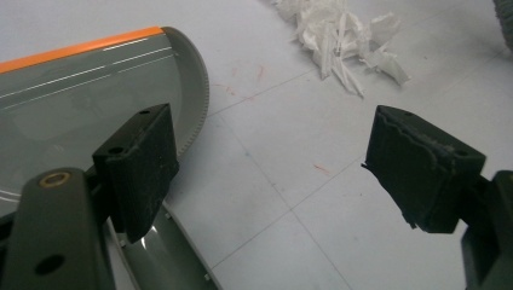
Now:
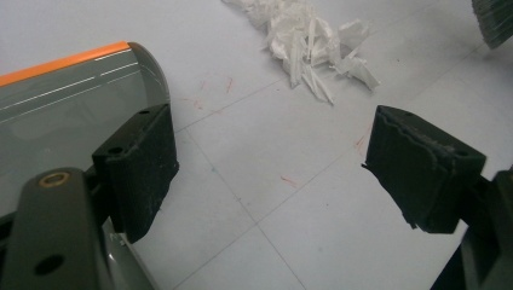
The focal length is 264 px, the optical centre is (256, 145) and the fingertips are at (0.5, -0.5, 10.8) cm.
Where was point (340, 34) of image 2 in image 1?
[372, 27]
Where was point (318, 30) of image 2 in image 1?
[348, 24]
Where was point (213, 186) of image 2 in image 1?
[247, 170]
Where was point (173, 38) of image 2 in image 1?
[205, 25]
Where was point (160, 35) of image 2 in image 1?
[192, 22]
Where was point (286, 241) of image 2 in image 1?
[321, 228]
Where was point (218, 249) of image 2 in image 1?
[253, 233]
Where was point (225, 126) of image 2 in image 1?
[258, 112]
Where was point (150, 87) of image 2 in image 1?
[185, 72]
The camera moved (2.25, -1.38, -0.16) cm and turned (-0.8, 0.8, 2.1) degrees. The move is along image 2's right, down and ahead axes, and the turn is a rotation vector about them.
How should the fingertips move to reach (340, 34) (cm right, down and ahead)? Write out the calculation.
Match in image 1: (372, 27)
Lens distortion: small
Without the rotation = (372, 27) rotated by (0.8, -0.8, -2.1) degrees = (364, 19)
Parallax in x = 364 - 340 = 24 px
Pixels from centre = 364 - 256 = 108 px
Depth = (focal length * move right - pixels from centre * move ahead) / parallax = (264 * 2.25 - 108 * (-0.16)) / 24 = (594 - (-17.28)) / 24 = 611.28 / 24 = 25.5 cm
Right of the camera = (x - centre x) * depth / focal length = (340 - 256) * 25.5 / 264 = 8.1 cm
Down from the camera = (y - centre y) * depth / focal length = (34 - 145) * 25.5 / 264 = -10.7 cm
From the fingertips = (right, down, depth) - fingertips = (8.1, -10.7, 25.5) - (0.5, -0.5, 10.8) = (7.6, -10.2, 14.7) cm
If I closed now, would that point be between the fingertips? no
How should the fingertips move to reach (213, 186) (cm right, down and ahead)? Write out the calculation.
Match in image 1: (247, 170)
Lens distortion: small
Without the rotation = (247, 170) rotated by (0.8, -0.8, -2.1) degrees = (244, 167)
Parallax in x = 244 - 213 = 31 px
Pixels from centre = 244 - 256 = -12 px
Depth = (focal length * move right - pixels from centre * move ahead) / parallax = (264 * 2.25 - (-12) * (-0.16)) / 31 = (594 - 1.92) / 31 = 592.08 / 31 = 19.1 cm
Right of the camera = (x - centre x) * depth / focal length = (213 - 256) * 19.1 / 264 = -3.1 cm
Down from the camera = (y - centre y) * depth / focal length = (186 - 145) * 19.1 / 264 = 3.0 cm
From the fingertips = (right, down, depth) - fingertips = (-3.1, 3.0, 19.1) - (0.5, -0.5, 10.8) = (-3.6, 3.5, 8.3) cm
If I closed now, would that point be between the fingertips? no
